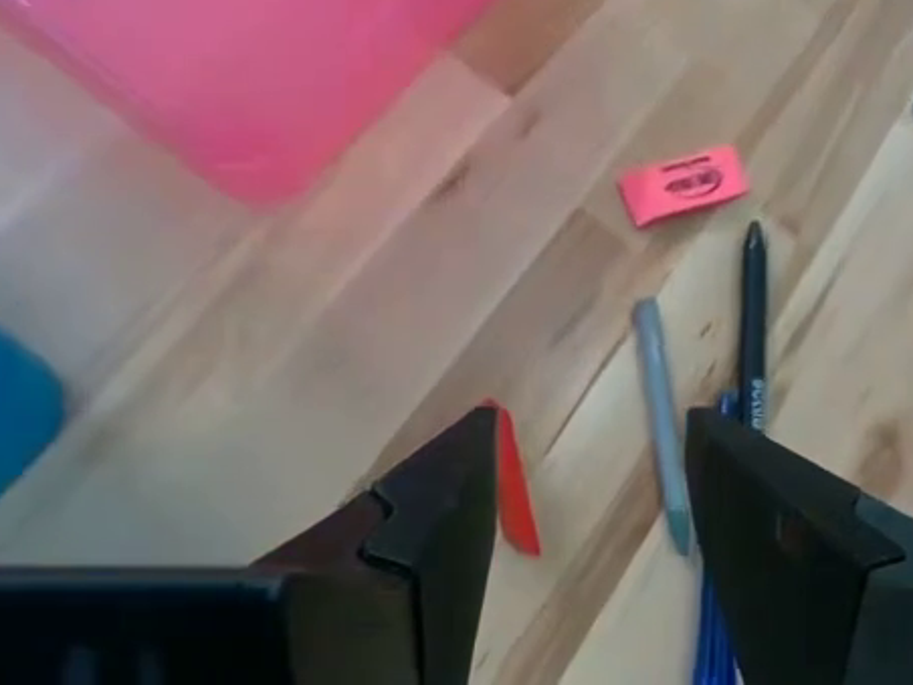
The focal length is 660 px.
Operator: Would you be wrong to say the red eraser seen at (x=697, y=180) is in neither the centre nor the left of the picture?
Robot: no
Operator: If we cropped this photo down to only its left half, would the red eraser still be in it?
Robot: no
